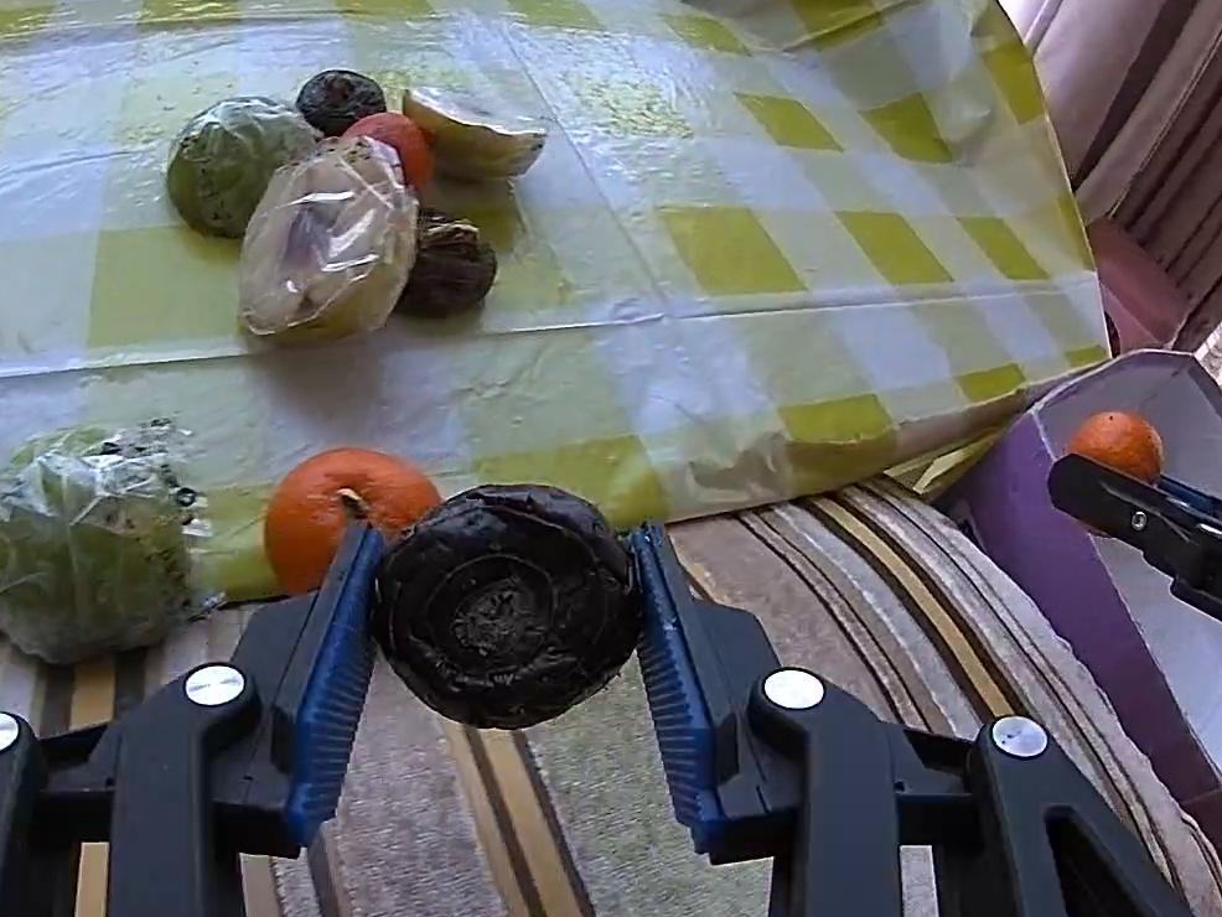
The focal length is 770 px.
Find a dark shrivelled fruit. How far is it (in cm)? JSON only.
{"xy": [507, 601], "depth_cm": 10.3}
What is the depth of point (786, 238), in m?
0.338
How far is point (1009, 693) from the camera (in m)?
0.185
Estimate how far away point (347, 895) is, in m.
0.116
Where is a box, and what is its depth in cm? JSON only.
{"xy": [1015, 502], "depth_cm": 28.7}
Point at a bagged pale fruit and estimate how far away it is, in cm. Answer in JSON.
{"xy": [327, 248], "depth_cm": 21.3}
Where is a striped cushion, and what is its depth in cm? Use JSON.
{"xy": [507, 899], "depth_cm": 11.9}
